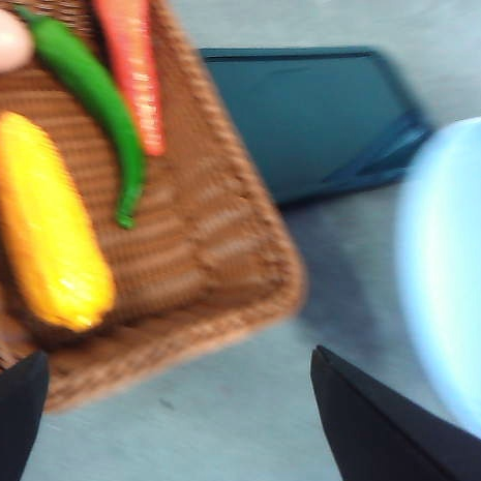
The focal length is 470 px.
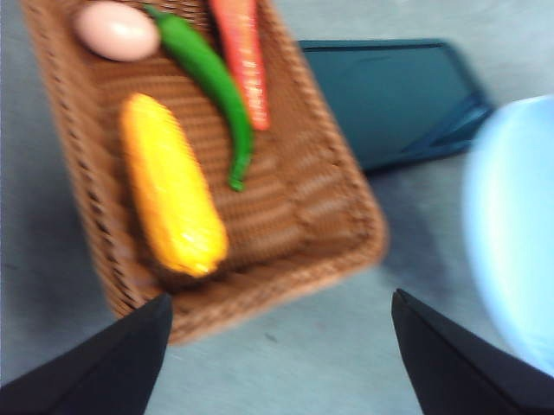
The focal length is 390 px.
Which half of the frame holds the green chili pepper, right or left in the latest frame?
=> Left.
